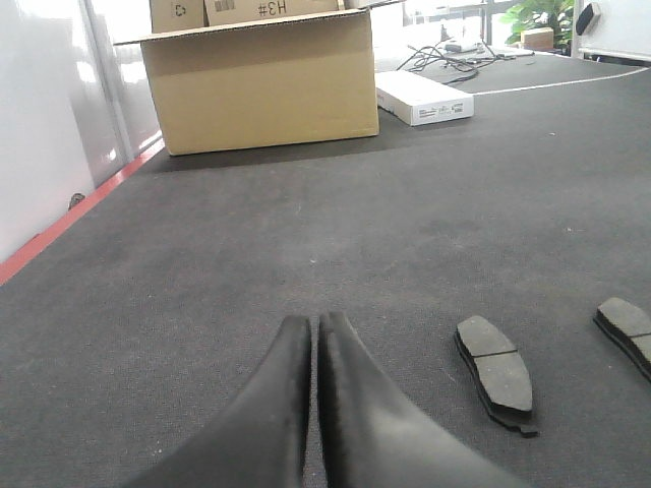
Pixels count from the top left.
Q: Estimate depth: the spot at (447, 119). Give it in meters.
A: Approximately 1.105 meters
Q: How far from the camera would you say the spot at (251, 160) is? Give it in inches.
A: Approximately 39.5 inches
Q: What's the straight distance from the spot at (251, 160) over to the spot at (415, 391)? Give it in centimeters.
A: Approximately 71.9 centimeters
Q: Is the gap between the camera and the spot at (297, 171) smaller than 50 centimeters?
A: Nope
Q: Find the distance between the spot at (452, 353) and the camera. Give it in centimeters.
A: Approximately 38.7 centimeters
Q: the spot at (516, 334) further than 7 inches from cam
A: Yep
